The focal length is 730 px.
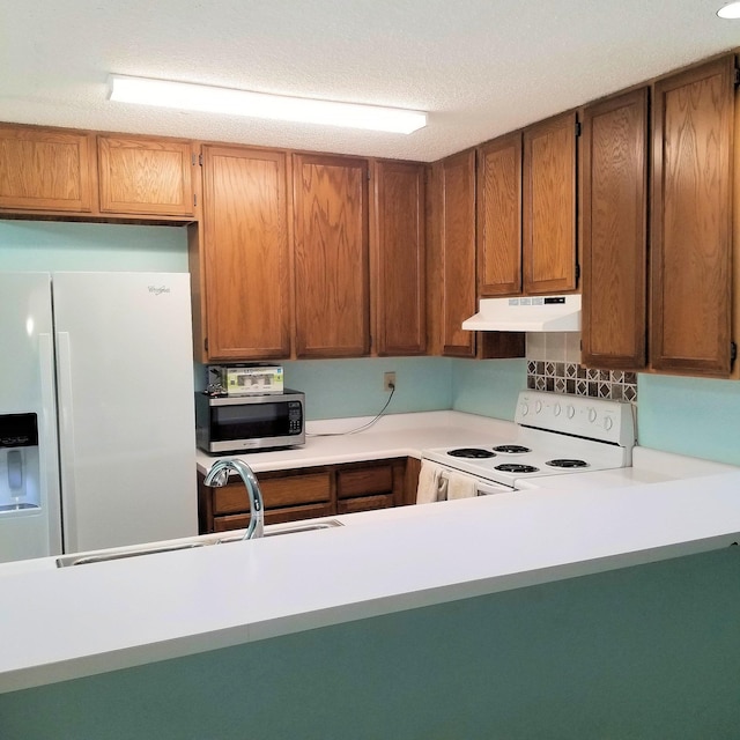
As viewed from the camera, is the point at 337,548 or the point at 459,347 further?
the point at 459,347

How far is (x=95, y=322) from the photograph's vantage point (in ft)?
9.46

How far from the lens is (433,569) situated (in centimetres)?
134

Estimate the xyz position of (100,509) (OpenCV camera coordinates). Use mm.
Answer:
(-1084, 560, 2926)

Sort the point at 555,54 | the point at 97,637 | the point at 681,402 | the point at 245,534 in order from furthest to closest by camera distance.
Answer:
1. the point at 681,402
2. the point at 555,54
3. the point at 245,534
4. the point at 97,637

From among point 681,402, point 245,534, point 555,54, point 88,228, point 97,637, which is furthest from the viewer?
point 88,228

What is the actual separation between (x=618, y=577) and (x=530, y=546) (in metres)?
0.41

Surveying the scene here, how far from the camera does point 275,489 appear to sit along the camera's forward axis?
3.30 m

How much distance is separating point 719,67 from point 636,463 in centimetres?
151

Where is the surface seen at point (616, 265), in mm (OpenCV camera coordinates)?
(903, -383, 2666)

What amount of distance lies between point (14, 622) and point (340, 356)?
105 inches

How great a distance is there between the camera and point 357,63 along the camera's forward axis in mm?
2334

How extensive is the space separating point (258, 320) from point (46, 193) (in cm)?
106

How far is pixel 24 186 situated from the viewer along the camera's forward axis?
9.93 ft

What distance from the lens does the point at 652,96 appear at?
250 cm

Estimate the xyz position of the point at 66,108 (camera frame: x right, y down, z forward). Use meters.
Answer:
(-1.16, -1.00, 2.79)

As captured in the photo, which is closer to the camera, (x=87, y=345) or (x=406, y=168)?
(x=87, y=345)

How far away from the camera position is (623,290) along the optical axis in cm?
265

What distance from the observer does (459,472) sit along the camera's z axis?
123 inches

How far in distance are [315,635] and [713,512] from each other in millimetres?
980

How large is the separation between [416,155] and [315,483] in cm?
170

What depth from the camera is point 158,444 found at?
3031 mm

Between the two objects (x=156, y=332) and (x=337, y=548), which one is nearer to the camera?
(x=337, y=548)
